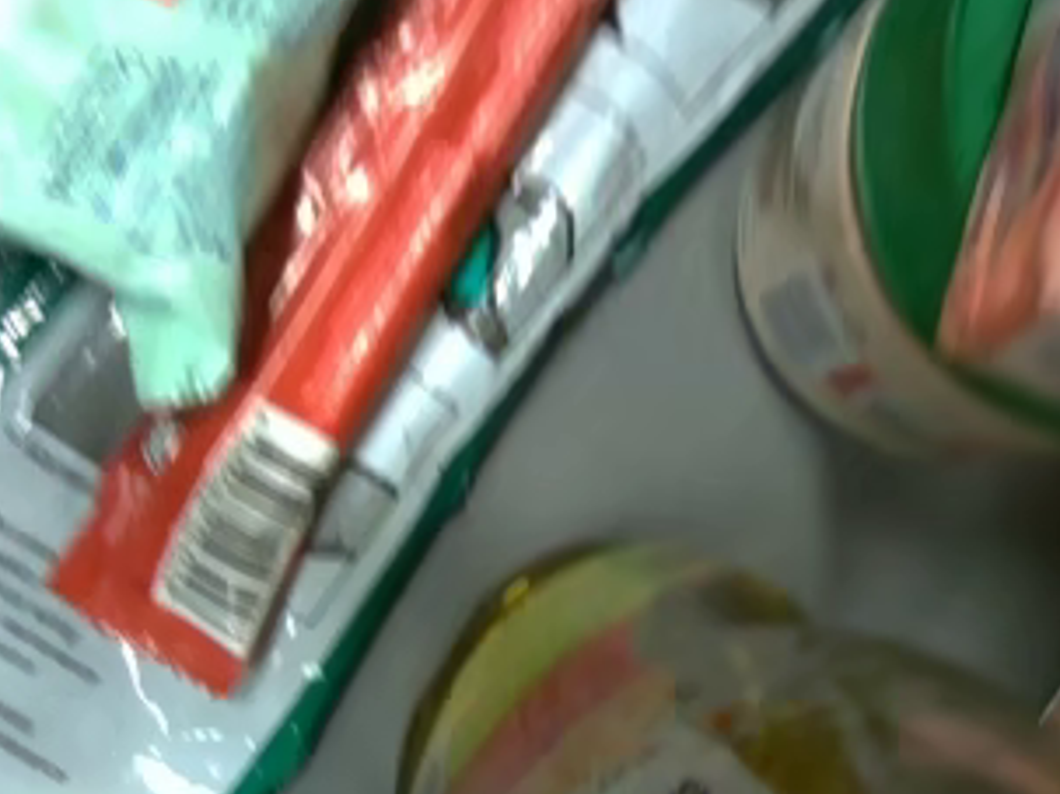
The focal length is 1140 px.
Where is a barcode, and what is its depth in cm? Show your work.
Pixel: (243, 529)
Opposite edges: (197, 625), (298, 421)
Span in pixels = √((298 − 197)² + (625 − 421)²) = 228 px
True span ≈ 3.2 cm
Distance from the camera = focal length × true span / span in pixels = 1140 × 3.2 / 228 = 16.0 cm
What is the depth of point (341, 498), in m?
0.163
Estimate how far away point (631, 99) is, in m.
0.164
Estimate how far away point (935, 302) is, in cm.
11.8
